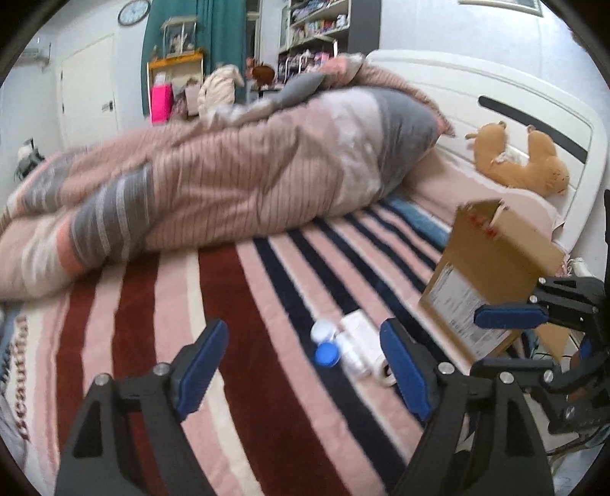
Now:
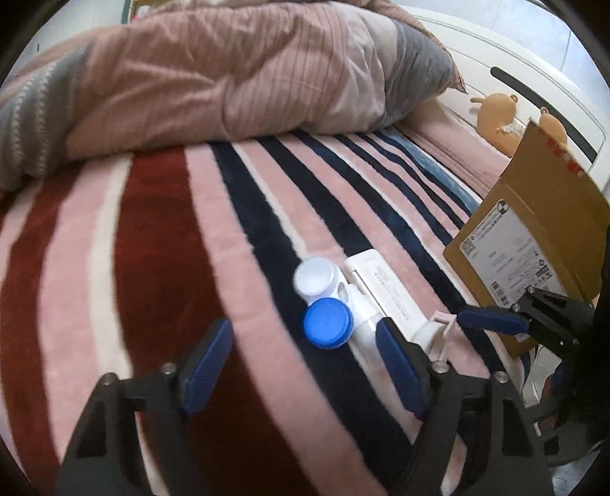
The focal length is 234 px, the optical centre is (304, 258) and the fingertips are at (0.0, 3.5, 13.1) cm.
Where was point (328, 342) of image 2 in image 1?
[326, 363]
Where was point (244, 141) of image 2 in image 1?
[276, 235]
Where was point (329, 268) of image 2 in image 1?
[328, 326]
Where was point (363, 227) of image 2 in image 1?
[356, 295]
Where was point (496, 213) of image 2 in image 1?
[446, 272]
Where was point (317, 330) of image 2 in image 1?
[321, 358]
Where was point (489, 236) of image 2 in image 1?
[444, 288]
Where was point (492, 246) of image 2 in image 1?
[447, 295]
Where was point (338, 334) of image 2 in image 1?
[331, 359]
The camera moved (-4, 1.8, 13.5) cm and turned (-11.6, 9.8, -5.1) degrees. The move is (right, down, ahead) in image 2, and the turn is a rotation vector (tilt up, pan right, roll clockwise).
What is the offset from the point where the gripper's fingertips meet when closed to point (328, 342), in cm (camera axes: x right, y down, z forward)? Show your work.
Same point in image 1: (326, 363)
Lens distortion: small
Without the rotation = (326, 363) rotated by (11.6, -9.8, 5.1) degrees = (279, 310)
Shift in x = 279 - 328 = -49 px
Pixels from centre = 279 - 304 = -25 px
Depth = (focal length * move right - pixels from centre * move ahead) / shift = (234 * (-4) - (-25) * 13.5) / (-49) = (-936 - (-337.5)) / (-49) = -598.5 / (-49) = 12.2 cm
Right of the camera: about 1.3 cm
Down from the camera: about 4.6 cm
Offset = (right, down, depth) - fingertips = (1.3, 4.6, 12.2) - (0.0, 3.5, 13.1) = (1.3, 1.1, -0.9) cm
Is that point where the fingertips would close? yes
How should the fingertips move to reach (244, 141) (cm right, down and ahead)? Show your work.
Same point in image 1: (276, 235)
Lens distortion: too large to triangulate
Depth: about 28.8 cm
Right of the camera: about -8.2 cm
Down from the camera: about -16.2 cm
Offset = (right, down, depth) - fingertips = (-8.2, -16.2, 28.8) - (0.0, 3.5, 13.1) = (-8.2, -19.7, 15.7) cm
Is that point where the fingertips would close? no
